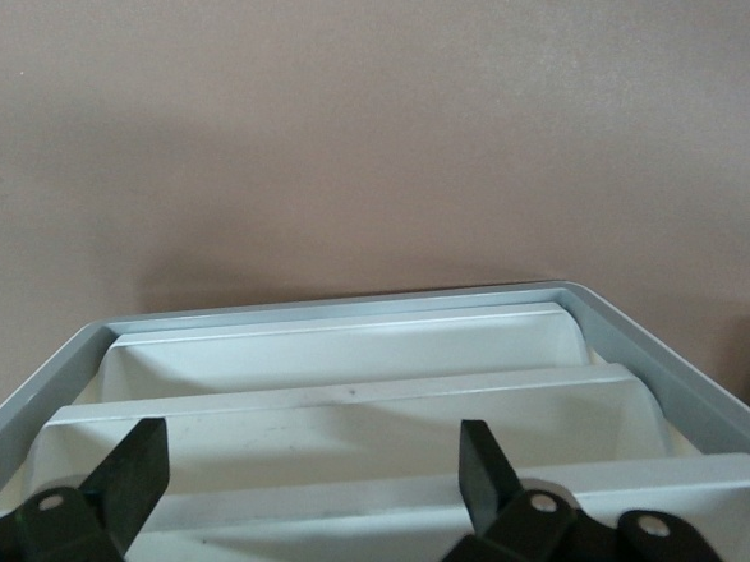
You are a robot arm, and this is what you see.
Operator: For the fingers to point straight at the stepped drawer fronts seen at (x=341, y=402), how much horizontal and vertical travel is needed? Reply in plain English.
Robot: 9 mm to the right and 0 mm up in the tool frame.
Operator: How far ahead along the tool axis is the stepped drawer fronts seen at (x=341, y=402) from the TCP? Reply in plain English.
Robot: 40 mm from the fingertips.
